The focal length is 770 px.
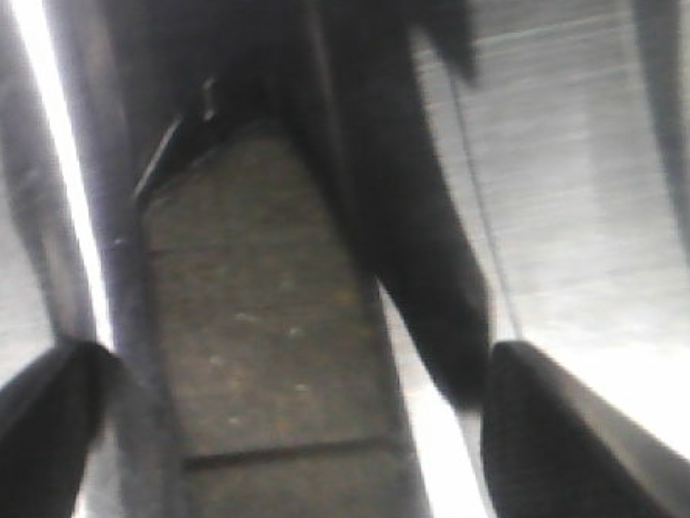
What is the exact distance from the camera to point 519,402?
11.0cm

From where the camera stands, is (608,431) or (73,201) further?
(73,201)

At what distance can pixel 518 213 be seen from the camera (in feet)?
0.43

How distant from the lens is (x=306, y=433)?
0.421 feet

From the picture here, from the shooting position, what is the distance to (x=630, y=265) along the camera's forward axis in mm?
135

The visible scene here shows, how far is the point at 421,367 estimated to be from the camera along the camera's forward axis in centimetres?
13.6

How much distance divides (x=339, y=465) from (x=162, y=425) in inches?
1.18

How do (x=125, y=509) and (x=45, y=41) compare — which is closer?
(x=45, y=41)

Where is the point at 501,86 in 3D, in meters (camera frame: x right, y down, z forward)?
(0.025, -0.028, 0.123)

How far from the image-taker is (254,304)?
0.12 meters

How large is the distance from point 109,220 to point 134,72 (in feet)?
0.08

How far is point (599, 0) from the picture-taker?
0.12 meters

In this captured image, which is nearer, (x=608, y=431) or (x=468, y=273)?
(x=608, y=431)

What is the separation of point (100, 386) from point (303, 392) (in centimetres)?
3.5

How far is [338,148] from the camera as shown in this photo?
12.3cm

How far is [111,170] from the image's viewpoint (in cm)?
12.0

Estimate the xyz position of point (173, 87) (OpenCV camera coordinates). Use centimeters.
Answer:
(-2.7, -2.7, 11.8)

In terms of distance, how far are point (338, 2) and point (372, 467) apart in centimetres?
7.6

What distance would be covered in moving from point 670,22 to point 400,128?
4.5 cm

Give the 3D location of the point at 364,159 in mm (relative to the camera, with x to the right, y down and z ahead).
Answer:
(3, -16, 124)

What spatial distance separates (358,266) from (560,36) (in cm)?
4.8
